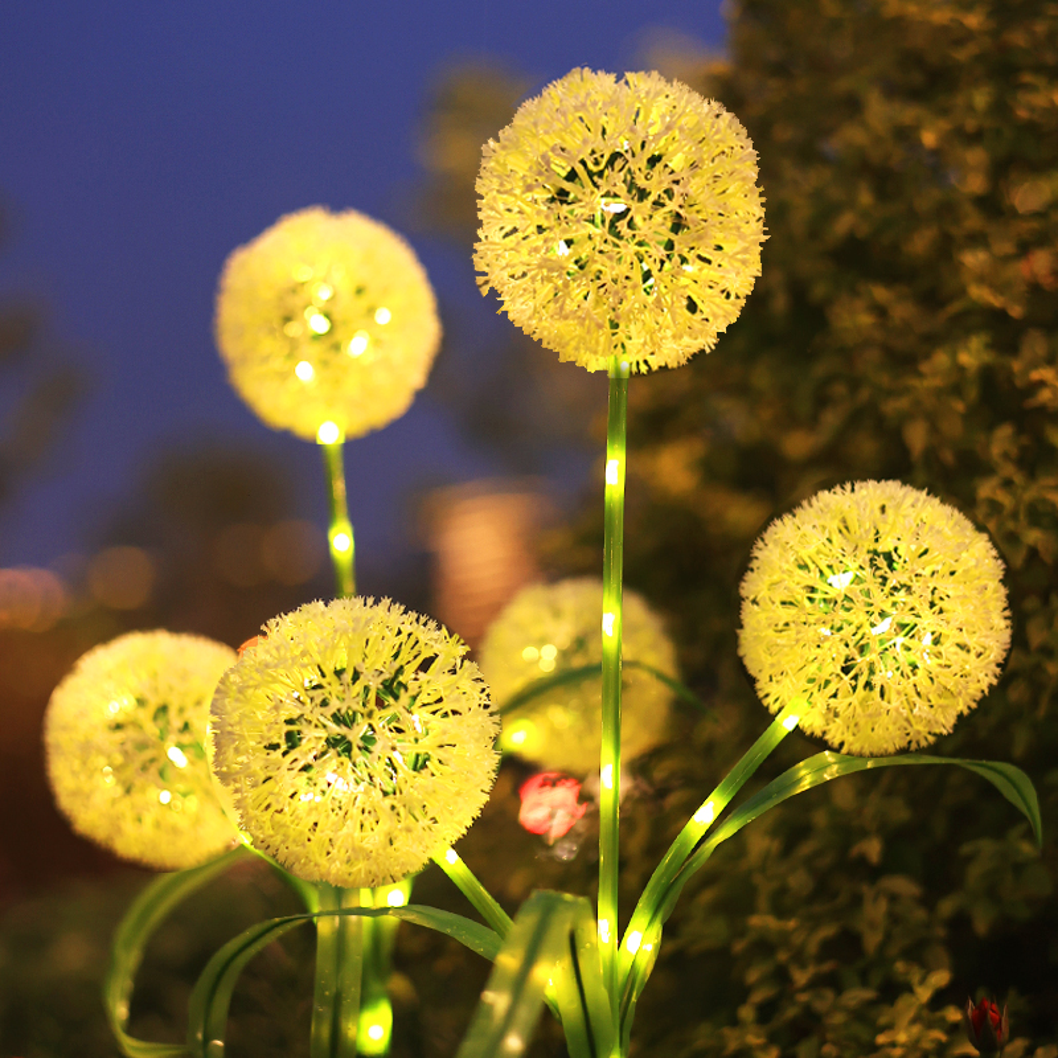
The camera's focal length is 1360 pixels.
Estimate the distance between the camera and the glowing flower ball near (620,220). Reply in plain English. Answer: The glowing flower ball near (620,220) lies at roughly 17.0 inches from the camera.
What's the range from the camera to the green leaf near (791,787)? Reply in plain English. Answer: The distance from the camera to the green leaf near (791,787) comes out to 18.4 inches.
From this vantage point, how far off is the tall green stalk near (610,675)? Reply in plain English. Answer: The z-distance from the camera to the tall green stalk near (610,675) is 18.7 inches.
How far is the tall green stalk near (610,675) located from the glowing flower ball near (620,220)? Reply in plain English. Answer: Measured in 3D, the distance from the tall green stalk near (610,675) to the glowing flower ball near (620,220) is 6.1 inches.
